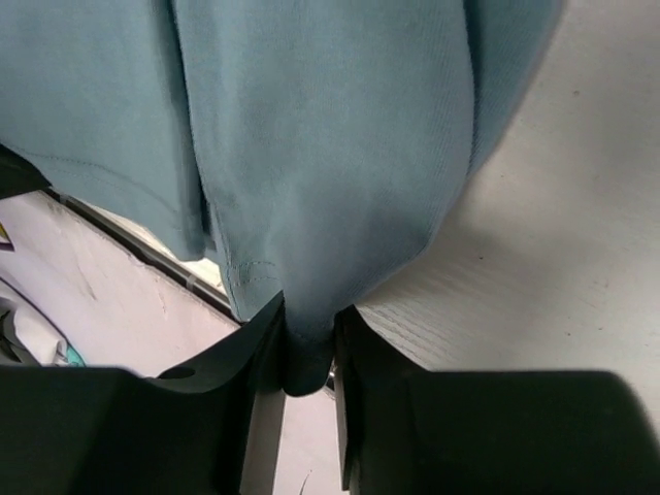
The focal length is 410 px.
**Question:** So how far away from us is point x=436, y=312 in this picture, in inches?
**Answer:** Its depth is about 4.9 inches.

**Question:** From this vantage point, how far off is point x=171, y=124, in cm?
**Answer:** Approximately 13.0 centimeters.

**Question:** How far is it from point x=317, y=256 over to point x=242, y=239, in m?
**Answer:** Around 0.037 meters, point to point.

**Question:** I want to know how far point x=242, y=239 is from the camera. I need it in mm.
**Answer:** Its depth is about 147 millimeters.

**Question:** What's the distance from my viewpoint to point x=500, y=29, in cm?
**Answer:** Maybe 7.4 centimeters.

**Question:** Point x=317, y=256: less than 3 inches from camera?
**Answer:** no

